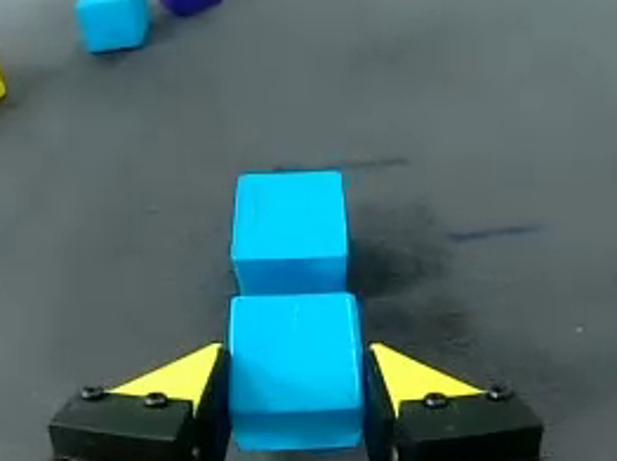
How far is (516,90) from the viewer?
213mm

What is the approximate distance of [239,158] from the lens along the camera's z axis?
0.189 meters

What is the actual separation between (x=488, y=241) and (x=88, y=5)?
21.4 centimetres

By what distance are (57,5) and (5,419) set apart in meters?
0.266

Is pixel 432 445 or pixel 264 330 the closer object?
pixel 432 445

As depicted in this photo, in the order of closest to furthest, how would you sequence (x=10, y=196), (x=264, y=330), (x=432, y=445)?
(x=432, y=445), (x=264, y=330), (x=10, y=196)

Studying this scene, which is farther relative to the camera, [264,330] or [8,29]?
[8,29]

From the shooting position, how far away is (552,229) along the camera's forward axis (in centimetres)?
16.6

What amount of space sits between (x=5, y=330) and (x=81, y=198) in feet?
0.196

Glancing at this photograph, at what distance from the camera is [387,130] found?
0.198 metres

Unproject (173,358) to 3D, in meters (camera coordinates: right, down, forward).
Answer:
(-0.040, 0.039, 0.141)

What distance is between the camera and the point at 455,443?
6.6 centimetres

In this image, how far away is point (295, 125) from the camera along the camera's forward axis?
0.200 m

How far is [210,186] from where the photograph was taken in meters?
0.181

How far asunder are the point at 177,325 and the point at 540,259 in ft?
0.397

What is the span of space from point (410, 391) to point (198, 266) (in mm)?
94

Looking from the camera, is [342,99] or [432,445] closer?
[432,445]

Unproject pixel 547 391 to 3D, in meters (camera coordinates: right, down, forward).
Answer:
(0.070, 0.050, 0.131)

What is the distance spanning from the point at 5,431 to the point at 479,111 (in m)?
0.218

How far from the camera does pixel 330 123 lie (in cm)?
20.0

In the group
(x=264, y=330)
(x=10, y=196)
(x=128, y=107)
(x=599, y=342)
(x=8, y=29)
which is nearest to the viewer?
(x=264, y=330)

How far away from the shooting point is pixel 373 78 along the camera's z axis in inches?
8.60

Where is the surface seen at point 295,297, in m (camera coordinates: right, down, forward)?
(-0.003, 0.016, 0.119)
